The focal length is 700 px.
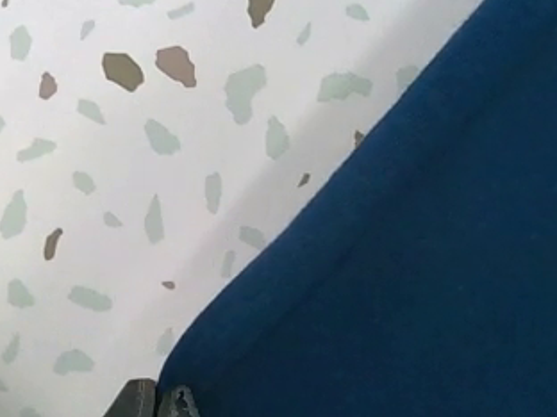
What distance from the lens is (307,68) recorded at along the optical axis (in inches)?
10.31

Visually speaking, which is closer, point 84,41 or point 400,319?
point 400,319

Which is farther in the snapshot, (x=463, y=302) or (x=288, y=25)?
(x=288, y=25)

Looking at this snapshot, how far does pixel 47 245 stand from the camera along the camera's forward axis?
278 millimetres

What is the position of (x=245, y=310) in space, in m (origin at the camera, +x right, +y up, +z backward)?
(-0.008, -0.023, -0.154)

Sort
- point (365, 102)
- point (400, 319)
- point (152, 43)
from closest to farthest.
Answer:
point (400, 319)
point (365, 102)
point (152, 43)

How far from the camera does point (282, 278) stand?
0.512 ft

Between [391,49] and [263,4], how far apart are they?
51 millimetres

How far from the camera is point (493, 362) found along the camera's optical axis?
162 millimetres

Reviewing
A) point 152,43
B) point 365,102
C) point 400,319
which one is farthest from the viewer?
point 152,43

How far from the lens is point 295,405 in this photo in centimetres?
15.8

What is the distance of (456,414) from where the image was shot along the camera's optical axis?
6.39 inches

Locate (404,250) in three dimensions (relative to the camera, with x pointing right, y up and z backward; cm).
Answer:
(2.8, -1.0, -15.9)

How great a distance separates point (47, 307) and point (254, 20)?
0.457ft

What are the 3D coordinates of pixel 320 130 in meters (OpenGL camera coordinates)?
(0.014, 0.027, -0.259)

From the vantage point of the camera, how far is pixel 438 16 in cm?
25.4

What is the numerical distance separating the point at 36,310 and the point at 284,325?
158 millimetres

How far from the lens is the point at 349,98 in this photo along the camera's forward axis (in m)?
0.257

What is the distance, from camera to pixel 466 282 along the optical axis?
160 mm

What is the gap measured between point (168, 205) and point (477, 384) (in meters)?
0.144

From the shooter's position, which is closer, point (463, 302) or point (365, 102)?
point (463, 302)

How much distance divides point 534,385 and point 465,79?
0.234 ft

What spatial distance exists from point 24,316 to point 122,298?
4.6 cm
